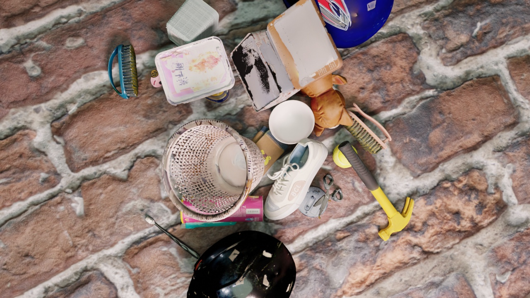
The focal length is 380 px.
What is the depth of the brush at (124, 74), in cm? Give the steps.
Edge pixels: (120, 44), (125, 98)
Real size parallel to the image plane ≈ 14.3 cm
Apparent size = sqrt((125 - 120)^2 + (98 - 44)^2) = 54 px
Distance = focal length * real size / apparent size = 380 * 14.3 / 54 = 100.6 cm
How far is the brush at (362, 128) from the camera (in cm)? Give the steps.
Edge pixels: (346, 109), (386, 148)
Real size parallel to the image plane ≈ 15.0 cm
Apparent size = sqrt((386 - 346)^2 + (148 - 109)^2) = 56 px
Distance = focal length * real size / apparent size = 380 * 15.0 / 56 = 101.8 cm
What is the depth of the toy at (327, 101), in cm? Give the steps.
Edge pixels: (329, 73), (346, 126)
Real size parallel to the image plane ≈ 14.3 cm
Apparent size = sqrt((346 - 329)^2 + (126 - 73)^2) = 56 px
Distance = focal length * real size / apparent size = 380 * 14.3 / 56 = 97.0 cm
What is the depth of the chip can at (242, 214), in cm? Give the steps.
Edge pixels: (181, 212), (263, 210)
Real size parallel to the image plane ≈ 21.5 cm
Apparent size = sqrt((263 - 181)^2 + (212 - 210)^2) = 82 px
Distance = focal length * real size / apparent size = 380 * 21.5 / 82 = 99.6 cm
